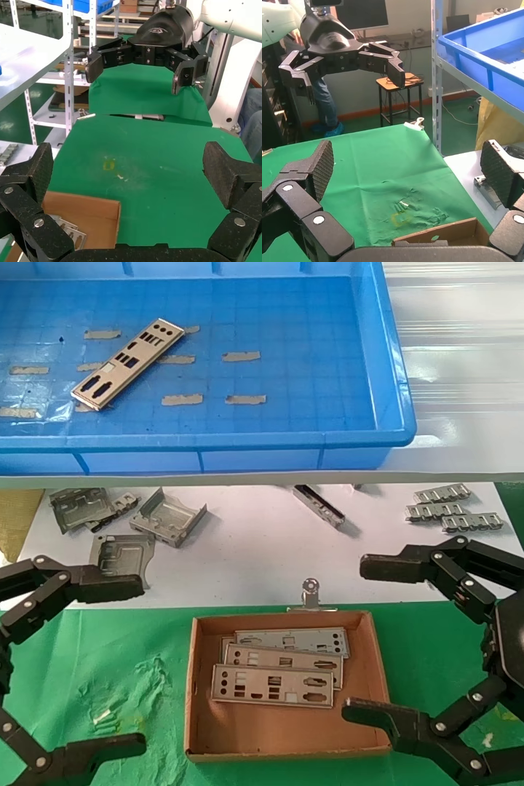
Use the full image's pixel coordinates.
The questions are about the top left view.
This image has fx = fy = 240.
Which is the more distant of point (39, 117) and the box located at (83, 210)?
point (39, 117)

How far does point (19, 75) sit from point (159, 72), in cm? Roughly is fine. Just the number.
113

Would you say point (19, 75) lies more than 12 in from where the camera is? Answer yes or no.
yes

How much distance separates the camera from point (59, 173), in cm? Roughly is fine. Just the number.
64

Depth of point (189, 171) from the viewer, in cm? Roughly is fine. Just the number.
71

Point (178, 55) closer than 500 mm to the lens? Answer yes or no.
yes

